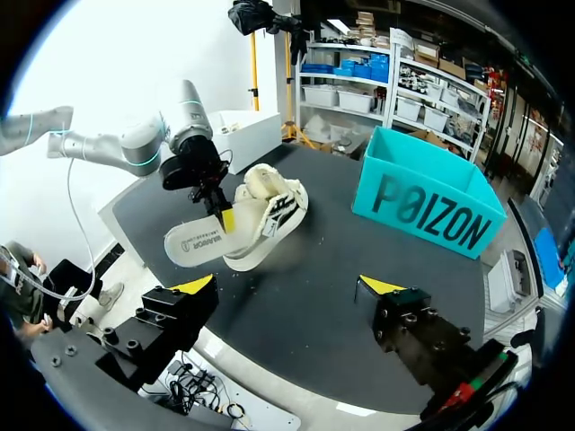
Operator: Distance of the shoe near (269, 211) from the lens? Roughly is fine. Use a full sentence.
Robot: The scene depth at the shoe near (269, 211) is 33 cm.
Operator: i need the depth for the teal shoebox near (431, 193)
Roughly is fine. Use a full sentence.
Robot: The z-distance from the camera to the teal shoebox near (431, 193) is 30 cm.
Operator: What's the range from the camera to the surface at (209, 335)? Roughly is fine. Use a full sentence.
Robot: The scene depth at the surface at (209, 335) is 81 cm.
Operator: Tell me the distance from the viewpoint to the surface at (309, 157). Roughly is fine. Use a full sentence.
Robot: The distance between the lens and the surface at (309, 157) is 68 cm.
